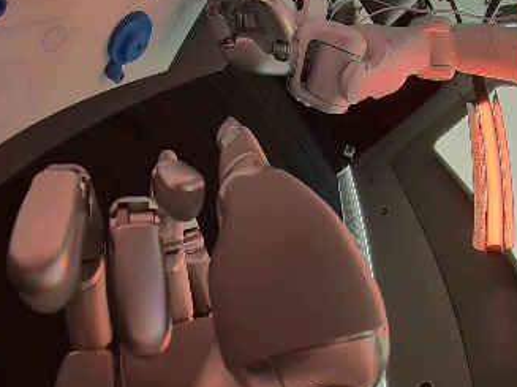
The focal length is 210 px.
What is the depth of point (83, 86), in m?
0.211
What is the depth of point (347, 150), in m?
2.561
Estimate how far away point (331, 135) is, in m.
2.589
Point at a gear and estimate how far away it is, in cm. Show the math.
Position in the image: (128, 45)
Edge pixels: (105, 75), (146, 14)
Size in pixels = sqrt((146 - 105)^2 + (75 - 14)^2) = 73 px
True size ≈ 7.9 cm
Depth = focal length * true size / size in pixels = 210 * 7.9 / 73 = 22.7 cm
